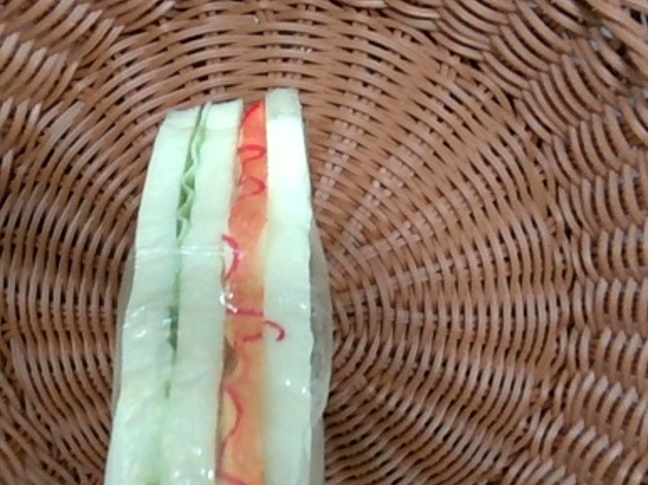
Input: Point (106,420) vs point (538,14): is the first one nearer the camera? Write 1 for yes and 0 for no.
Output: 0
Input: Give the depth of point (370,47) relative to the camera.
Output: around 234 millimeters
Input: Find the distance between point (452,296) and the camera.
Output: around 244 millimeters
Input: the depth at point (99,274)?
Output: around 238 millimeters
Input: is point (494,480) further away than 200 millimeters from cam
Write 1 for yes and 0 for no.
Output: 1
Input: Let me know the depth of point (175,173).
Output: around 193 millimeters
